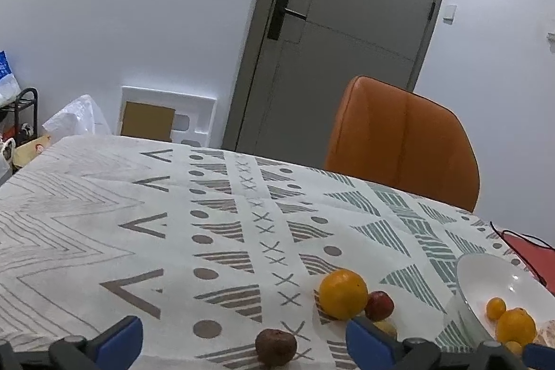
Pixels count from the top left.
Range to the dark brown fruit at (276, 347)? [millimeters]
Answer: 209mm
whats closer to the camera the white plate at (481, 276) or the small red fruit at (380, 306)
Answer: the small red fruit
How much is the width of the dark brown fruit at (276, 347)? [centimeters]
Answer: 2.7cm
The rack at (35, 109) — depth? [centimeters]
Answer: 148.9cm
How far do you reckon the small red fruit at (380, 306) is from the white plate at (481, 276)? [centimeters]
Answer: 17.4cm
